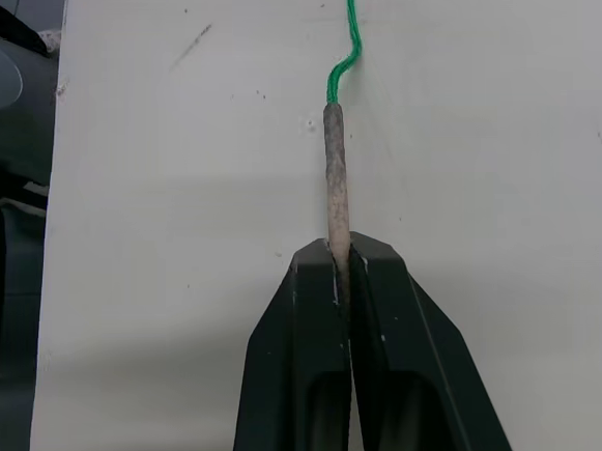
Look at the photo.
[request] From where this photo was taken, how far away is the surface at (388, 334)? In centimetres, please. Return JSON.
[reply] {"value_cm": 6}
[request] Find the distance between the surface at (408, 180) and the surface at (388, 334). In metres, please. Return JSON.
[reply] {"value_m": 0.06}
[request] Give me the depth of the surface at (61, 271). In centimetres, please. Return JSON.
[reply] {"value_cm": 11}
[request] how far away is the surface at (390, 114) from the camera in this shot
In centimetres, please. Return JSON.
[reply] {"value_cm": 12}
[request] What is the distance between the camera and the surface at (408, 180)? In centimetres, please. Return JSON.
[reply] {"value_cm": 11}
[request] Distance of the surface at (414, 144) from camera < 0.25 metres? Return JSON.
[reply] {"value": true}
